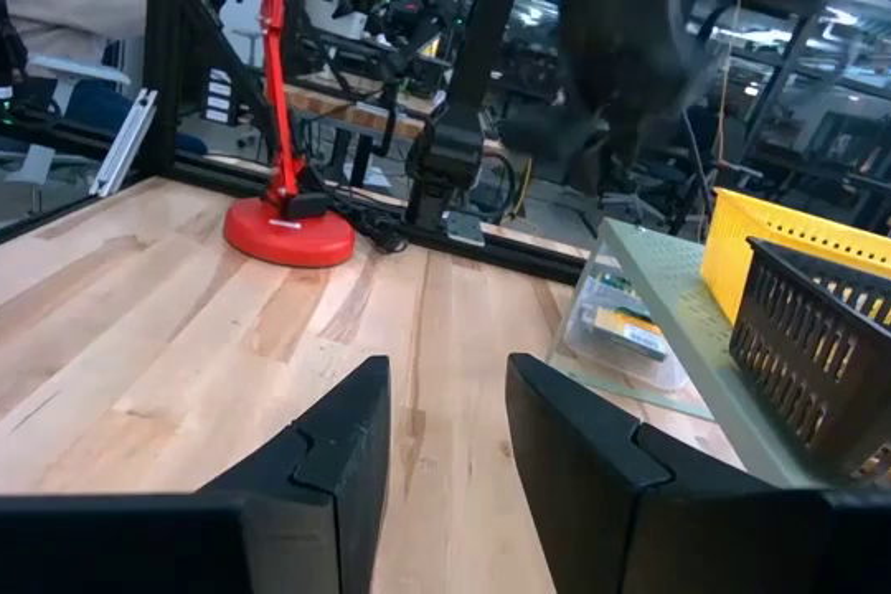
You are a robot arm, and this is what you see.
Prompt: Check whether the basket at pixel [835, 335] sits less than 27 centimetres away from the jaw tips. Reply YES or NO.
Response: YES

